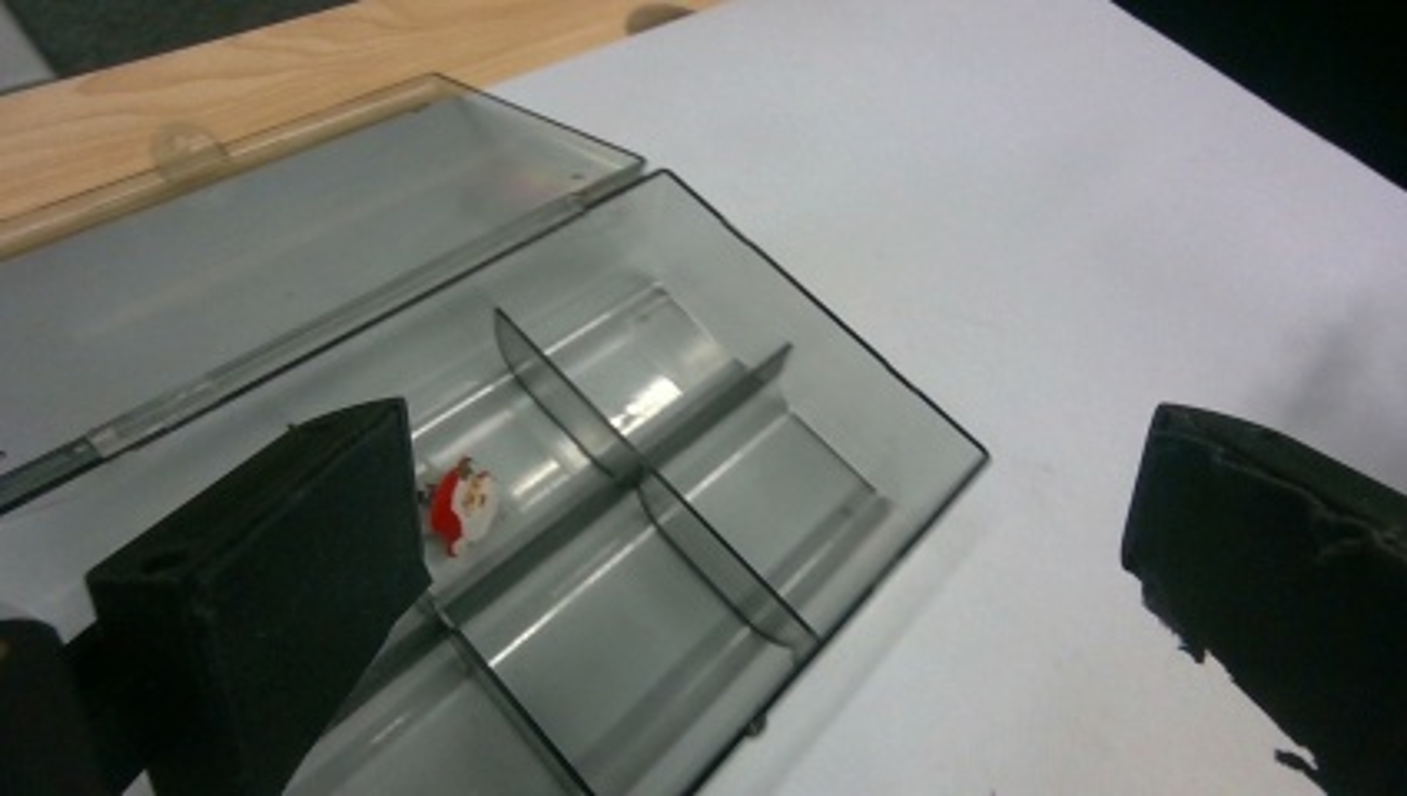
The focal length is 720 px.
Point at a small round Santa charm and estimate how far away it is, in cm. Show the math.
Pixel: (462, 502)
Endpoints: (436, 533), (490, 479)
Apparent span = sqrt((490 - 436)^2 + (533 - 479)^2) = 76 px
Actual span: about 1.8 cm
Distance from the camera = focal length * actual span / apparent span = 720 * 1.8 / 76 = 17.1 cm
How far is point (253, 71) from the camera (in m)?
0.284
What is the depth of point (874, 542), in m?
0.212
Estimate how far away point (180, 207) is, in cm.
22.1
